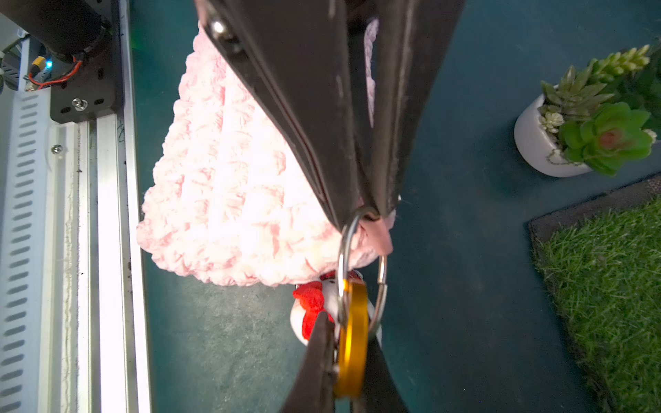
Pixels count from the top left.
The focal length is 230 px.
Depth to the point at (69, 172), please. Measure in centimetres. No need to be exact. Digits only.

25

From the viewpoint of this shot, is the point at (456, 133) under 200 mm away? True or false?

false

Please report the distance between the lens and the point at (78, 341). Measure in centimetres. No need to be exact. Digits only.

21

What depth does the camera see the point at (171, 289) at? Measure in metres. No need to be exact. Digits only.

0.22

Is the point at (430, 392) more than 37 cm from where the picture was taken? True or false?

false

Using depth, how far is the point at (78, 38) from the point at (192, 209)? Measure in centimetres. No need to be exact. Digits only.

31

